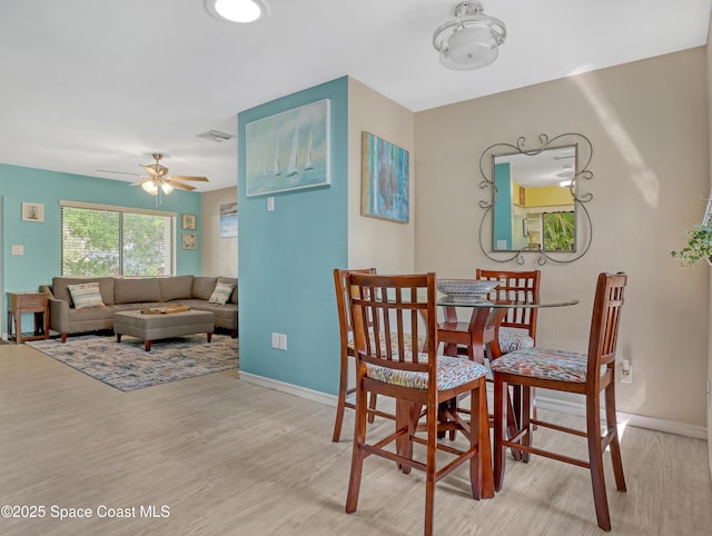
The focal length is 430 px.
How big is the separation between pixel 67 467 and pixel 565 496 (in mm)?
2308

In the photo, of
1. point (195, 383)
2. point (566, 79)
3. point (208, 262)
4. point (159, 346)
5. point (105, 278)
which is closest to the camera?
point (566, 79)

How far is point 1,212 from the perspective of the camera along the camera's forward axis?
18.5ft

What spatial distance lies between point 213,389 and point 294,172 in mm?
1791

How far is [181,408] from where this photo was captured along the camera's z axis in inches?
116

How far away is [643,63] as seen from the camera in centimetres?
265

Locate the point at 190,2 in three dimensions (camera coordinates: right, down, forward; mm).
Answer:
(-804, -1291, 2113)

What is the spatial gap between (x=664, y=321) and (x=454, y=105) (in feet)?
6.91

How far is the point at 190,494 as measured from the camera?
1.87 meters

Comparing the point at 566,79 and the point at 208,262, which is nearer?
the point at 566,79

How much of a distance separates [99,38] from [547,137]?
2858 mm

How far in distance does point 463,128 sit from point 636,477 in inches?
99.6

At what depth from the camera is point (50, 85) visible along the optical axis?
10.1ft

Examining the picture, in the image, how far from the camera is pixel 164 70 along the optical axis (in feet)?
9.39

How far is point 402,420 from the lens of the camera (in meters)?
2.09

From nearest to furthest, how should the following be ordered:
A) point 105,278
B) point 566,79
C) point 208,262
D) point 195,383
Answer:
1. point 566,79
2. point 195,383
3. point 105,278
4. point 208,262

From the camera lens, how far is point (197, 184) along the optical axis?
7.01 m

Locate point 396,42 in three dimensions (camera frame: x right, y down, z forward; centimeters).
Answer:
(23, -129, 249)

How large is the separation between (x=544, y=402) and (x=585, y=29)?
2.29 metres

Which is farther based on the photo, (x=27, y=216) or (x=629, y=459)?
(x=27, y=216)

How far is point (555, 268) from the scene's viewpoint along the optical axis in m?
2.99

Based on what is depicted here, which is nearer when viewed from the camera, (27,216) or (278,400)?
(278,400)

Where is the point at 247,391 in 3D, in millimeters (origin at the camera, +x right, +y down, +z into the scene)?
(-833, 953, 3336)
